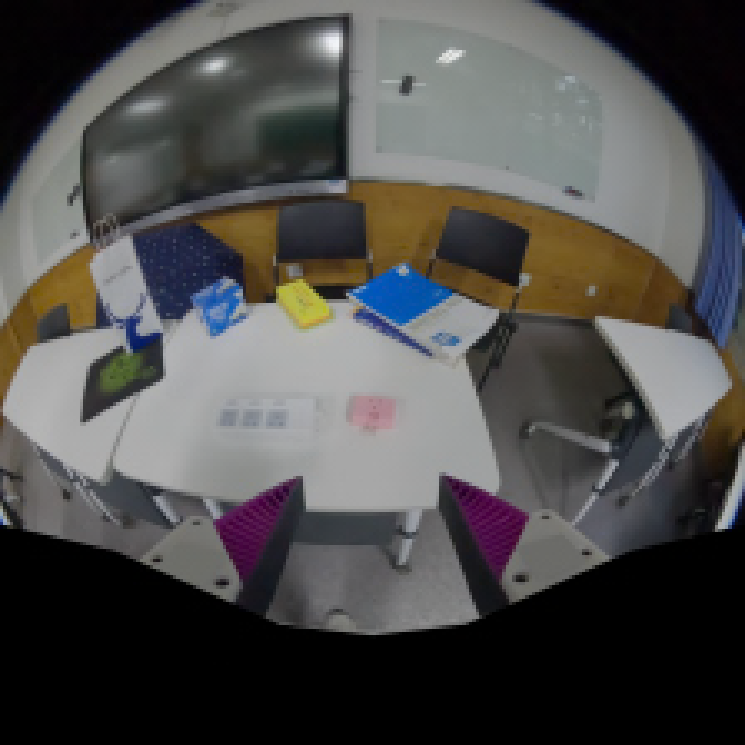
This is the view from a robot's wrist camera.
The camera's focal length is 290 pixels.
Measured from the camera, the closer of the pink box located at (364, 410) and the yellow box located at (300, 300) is the pink box.
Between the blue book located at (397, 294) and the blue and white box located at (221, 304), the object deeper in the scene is the blue book.
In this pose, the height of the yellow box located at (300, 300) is 42 mm.
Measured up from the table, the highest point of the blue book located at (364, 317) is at 19 mm.
